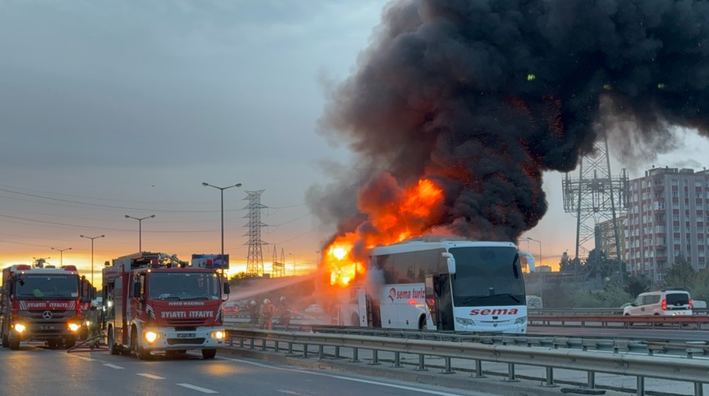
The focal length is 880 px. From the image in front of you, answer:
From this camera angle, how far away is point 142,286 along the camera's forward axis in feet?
80.8

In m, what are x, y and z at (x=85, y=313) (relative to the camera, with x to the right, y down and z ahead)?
(-10.54, 4.54, 34.47)

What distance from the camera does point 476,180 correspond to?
37500 millimetres

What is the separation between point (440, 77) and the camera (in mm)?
39156

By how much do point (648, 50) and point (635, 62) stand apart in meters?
1.06

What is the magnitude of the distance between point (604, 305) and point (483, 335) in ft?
162

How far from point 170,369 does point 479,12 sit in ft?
79.0

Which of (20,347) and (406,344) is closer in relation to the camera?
(406,344)

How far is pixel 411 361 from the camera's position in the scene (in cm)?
2131

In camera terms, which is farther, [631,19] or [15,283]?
[631,19]

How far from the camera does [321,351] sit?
855 inches

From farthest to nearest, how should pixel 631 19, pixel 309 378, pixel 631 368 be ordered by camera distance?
pixel 631 19 > pixel 309 378 > pixel 631 368

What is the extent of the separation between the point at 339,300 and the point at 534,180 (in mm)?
10768

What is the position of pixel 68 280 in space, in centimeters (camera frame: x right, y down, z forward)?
(-1068, 308, 3294)

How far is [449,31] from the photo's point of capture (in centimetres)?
3891

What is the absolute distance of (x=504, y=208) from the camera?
37062 millimetres

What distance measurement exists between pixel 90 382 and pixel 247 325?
25.4 metres

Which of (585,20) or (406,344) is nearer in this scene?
(406,344)

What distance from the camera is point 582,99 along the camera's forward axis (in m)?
40.8

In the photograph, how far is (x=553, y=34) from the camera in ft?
128

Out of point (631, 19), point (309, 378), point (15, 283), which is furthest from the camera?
point (631, 19)

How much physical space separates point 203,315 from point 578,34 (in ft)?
75.3

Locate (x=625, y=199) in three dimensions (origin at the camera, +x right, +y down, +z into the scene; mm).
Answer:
(23344, 141, 75875)
